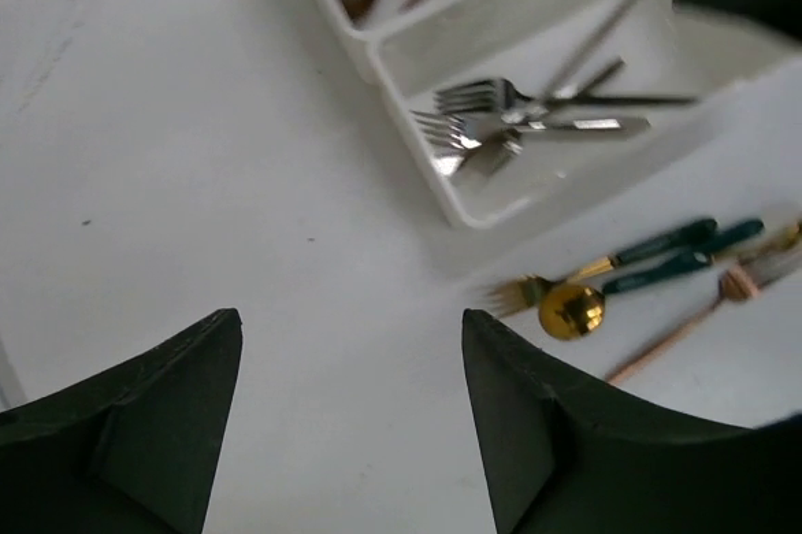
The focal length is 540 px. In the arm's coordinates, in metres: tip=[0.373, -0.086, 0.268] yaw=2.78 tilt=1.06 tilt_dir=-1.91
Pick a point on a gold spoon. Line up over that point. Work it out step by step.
Gold spoon: at (572, 308)
Going straight down, the gripper lands at: (380, 341)
Offset right in the image: about 0.143 m
Offset up in the image: about 0.022 m
Image right, in the arm's axes = (cos(yaw), sin(yaw)) = (cos(2.78), sin(2.78)) = (-0.935, 0.354)
Image up, in the arm's axes = (-sin(yaw), cos(yaw)) = (-0.354, -0.935)
Move = offset right * image right + offset up * image up = 0.143 * (-0.935, 0.354) + 0.022 * (-0.354, -0.935) = (-0.141, 0.030) m
New position = tip + move = (0.373, -0.086) + (-0.141, 0.030) = (0.232, -0.056) m
Distance to move = sqrt((-0.141)^2 + 0.030^2) = 0.144 m
Lined up before moving (within 0.02 m)? 0.144 >= 0.02, so no
